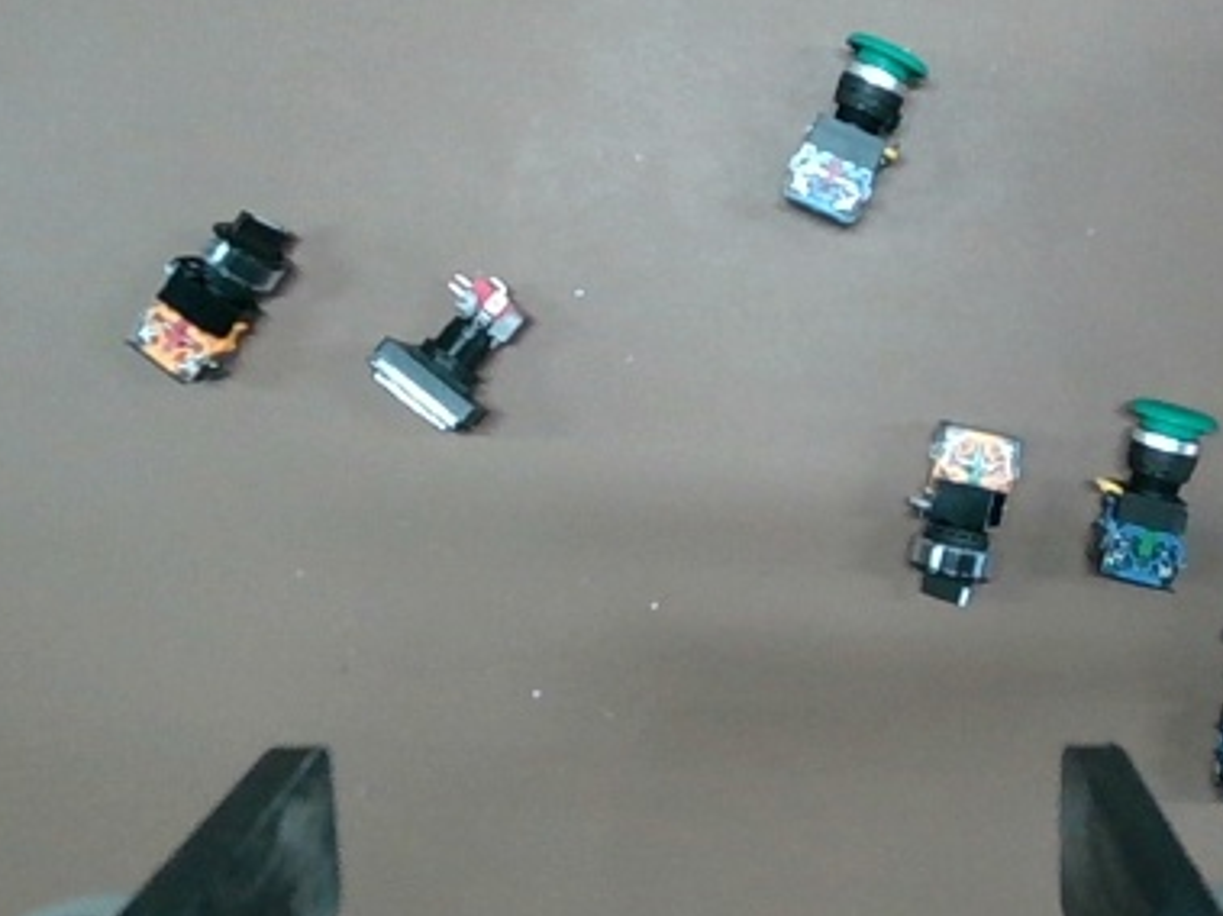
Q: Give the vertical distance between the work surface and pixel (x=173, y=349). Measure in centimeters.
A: 2.4 cm
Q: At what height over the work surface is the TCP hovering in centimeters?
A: 40.0 cm
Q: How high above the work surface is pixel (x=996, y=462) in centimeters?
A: 2.2 cm
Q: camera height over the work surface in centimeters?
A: 56.3 cm
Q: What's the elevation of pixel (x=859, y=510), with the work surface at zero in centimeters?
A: 0.0 cm
